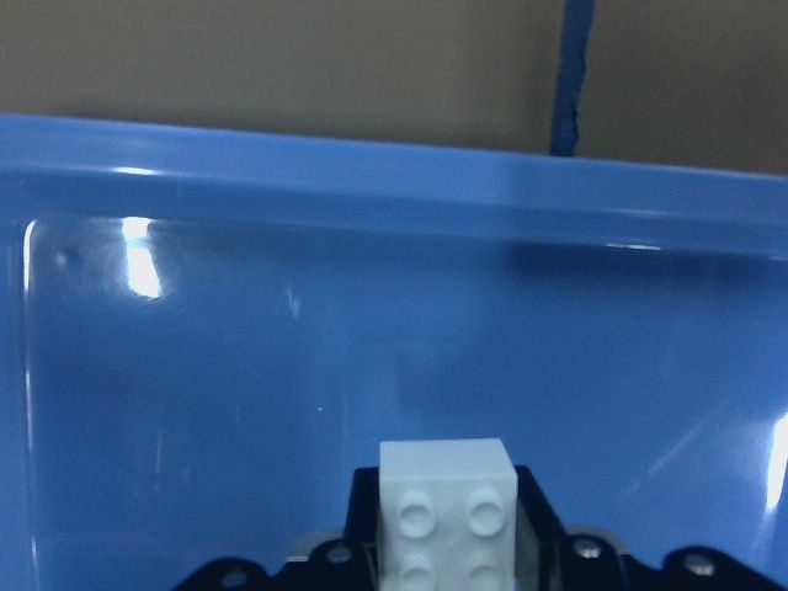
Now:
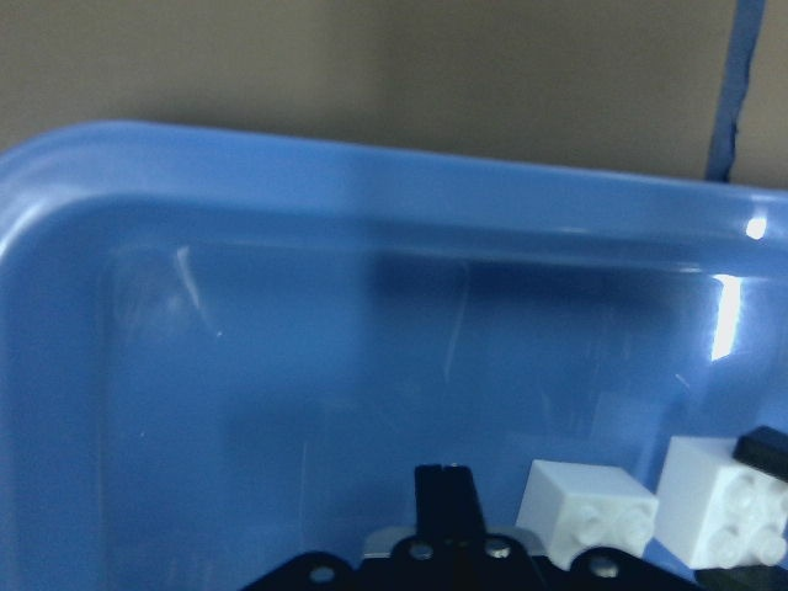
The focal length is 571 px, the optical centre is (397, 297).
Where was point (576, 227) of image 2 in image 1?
[367, 189]
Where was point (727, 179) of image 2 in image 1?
[571, 155]
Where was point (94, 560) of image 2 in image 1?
[21, 462]
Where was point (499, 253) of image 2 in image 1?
[346, 220]
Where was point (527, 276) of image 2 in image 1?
[378, 242]
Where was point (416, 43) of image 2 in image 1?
[269, 50]
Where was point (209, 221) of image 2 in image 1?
[84, 190]
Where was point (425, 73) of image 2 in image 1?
[278, 73]
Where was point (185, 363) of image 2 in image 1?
[90, 308]
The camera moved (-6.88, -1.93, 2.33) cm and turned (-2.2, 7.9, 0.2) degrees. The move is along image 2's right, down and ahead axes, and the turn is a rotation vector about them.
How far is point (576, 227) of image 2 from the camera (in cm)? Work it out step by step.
Match in image 1: (367, 189)
Lens distortion: small
With the camera's turn undone = (367, 189) rotated by (2.2, -7.9, -0.2) degrees = (286, 164)
Parallax in x = 286 − 576 = -290 px
Pixels from centre = 286 − 397 = -111 px
Depth = (focal length × move right − pixels from centre × move ahead) / parallax = (571 × (-6.88) − (-111) × 2.33) / (-290) = (-3928.48 − (-258.63)) / (-290) = -3669.85 / (-290) = 12.7 cm
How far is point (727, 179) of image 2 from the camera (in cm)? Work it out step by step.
Match in image 1: (571, 155)
Lens distortion: small
With the camera's turn undone = (571, 155) rotated by (2.2, -7.9, -0.2) degrees = (489, 136)
Parallax in x = 489 − 727 = -238 px
Pixels from centre = 489 − 397 = 92 px
Depth = (focal length × move right − pixels from centre × move ahead) / parallax = (571 × (-6.88) − 92 × 2.33) / (-238) = (-3928.48 − 214.36) / (-238) = -4142.84 / (-238) = 17.4 cm
